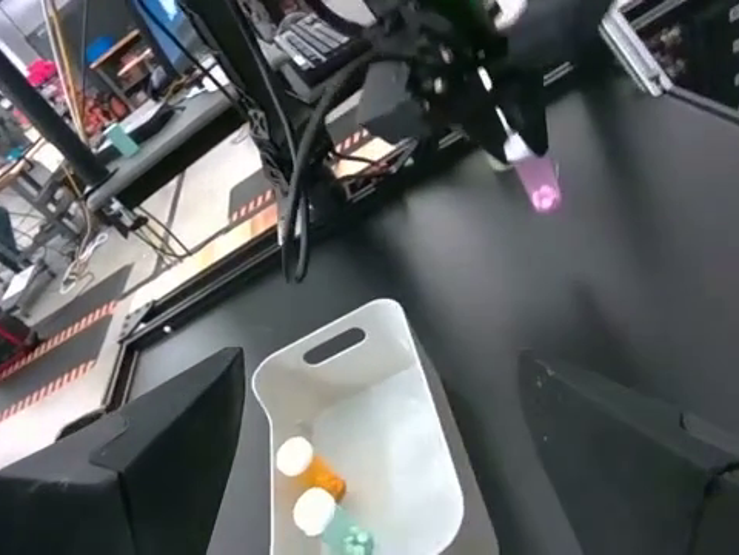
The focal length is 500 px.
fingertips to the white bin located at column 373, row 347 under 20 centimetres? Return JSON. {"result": false}
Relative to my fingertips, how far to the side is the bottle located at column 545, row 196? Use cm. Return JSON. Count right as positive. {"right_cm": 14.9}
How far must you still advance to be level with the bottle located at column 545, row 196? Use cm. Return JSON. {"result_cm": 28.7}
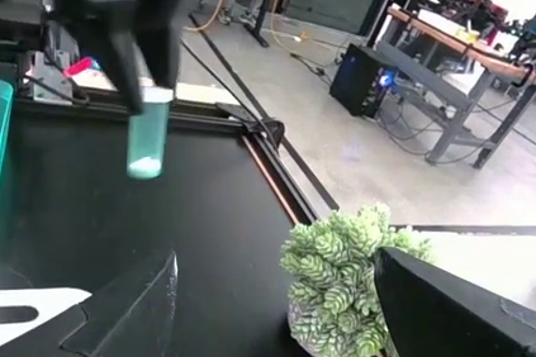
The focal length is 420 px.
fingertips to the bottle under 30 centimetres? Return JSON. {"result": true}
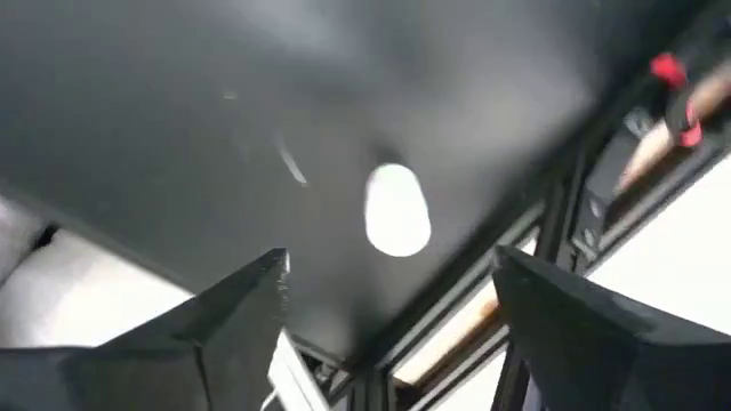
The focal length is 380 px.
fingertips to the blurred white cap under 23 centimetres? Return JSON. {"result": true}
